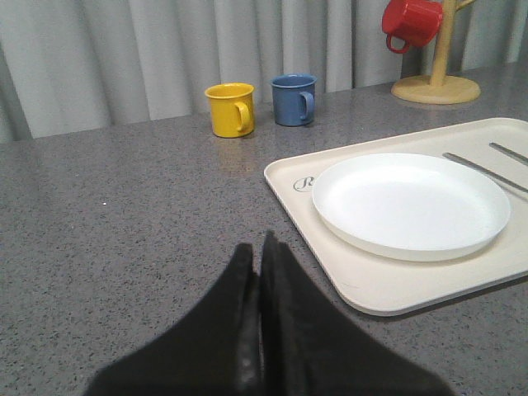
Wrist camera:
The physical width of the yellow mug located at (232, 98) comes out to 66 millimeters.
The wooden mug tree located at (440, 88) appears at a camera distance of 736 millimeters.
The Euclidean distance from the yellow mug located at (232, 98) to the wooden mug tree located at (440, 88) measures 394 millimeters.
